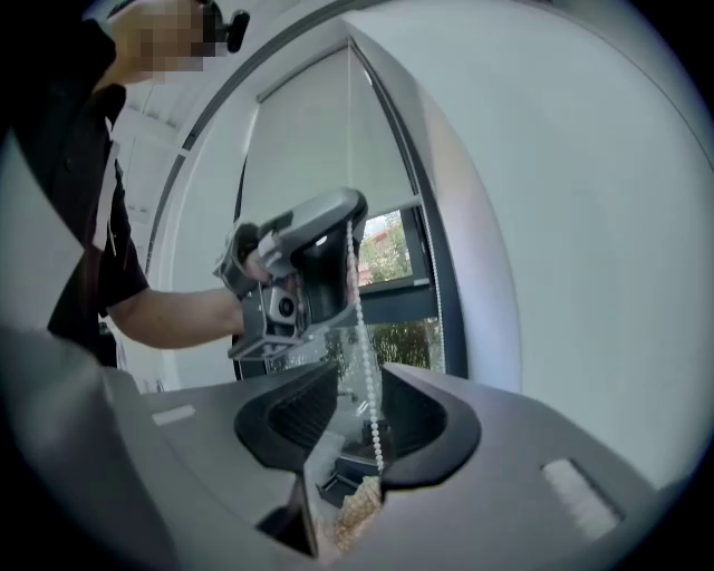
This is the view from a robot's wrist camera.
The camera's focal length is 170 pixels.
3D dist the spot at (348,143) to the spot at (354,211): 45.1 cm.
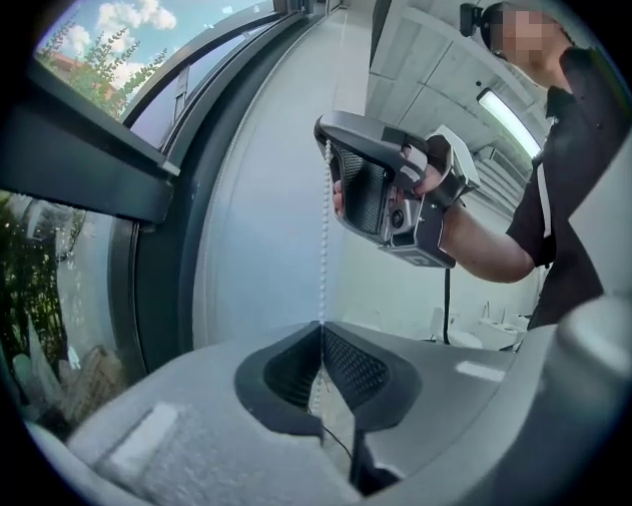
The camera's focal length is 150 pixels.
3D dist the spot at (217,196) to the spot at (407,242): 27.8 cm.
